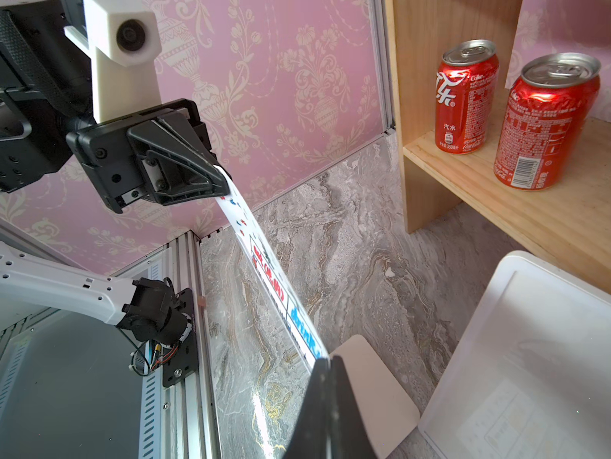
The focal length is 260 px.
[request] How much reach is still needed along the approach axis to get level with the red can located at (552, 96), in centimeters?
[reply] roughly 17.9 cm
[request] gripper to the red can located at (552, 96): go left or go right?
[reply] right
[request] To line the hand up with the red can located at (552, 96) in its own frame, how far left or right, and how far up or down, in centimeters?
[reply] 19.1 cm to the right; 8.2 cm up
